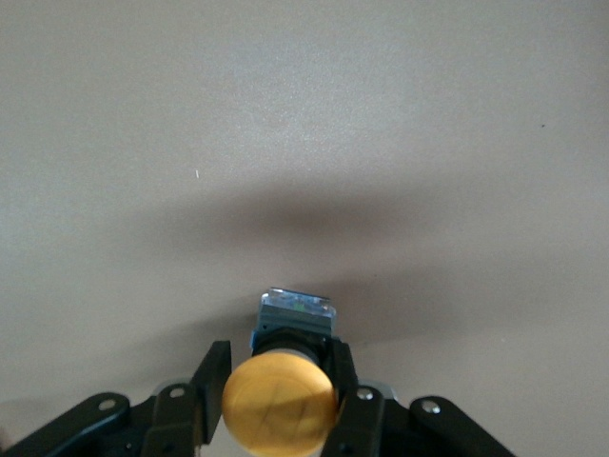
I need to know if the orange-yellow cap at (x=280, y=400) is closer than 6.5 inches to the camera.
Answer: yes
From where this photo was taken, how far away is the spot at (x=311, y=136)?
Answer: 7 inches
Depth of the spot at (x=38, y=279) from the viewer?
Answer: 8 inches
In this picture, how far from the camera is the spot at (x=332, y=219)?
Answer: 7 inches
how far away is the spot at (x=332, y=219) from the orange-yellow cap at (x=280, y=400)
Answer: 4 inches
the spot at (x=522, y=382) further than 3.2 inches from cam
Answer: yes
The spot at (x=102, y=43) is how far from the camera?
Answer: 7 inches
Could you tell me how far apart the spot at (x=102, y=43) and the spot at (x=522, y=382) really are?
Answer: 11 inches
